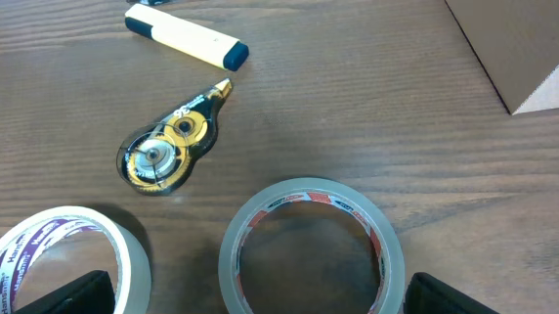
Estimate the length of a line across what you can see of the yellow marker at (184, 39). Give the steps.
Real size ≈ 2.4 cm
Edges: (180, 50), (191, 23)
Size in the image = √((191 - 180)² + (50 - 23)²) = 29 px
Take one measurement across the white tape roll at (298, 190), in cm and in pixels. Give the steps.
Real size ≈ 9.3 cm
Edges: (219, 265), (404, 265)
Size in the image = 404 - 219 = 185 px
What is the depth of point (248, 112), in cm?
22.4
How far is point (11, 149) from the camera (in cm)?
23.6
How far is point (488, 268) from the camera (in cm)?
16.1
